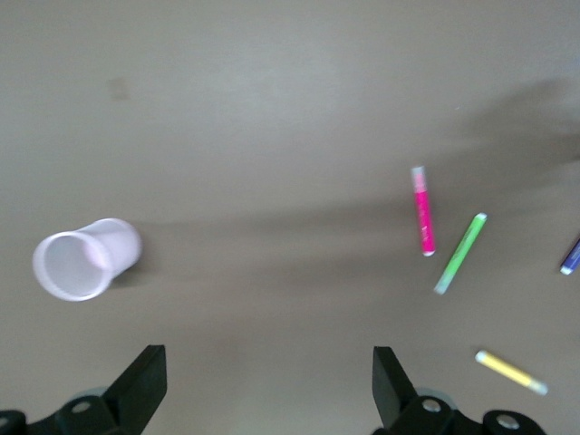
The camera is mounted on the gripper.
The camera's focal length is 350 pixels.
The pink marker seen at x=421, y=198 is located 16 inches from the end effector's fingertips.
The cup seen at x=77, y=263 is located 18 inches from the end effector's fingertips.
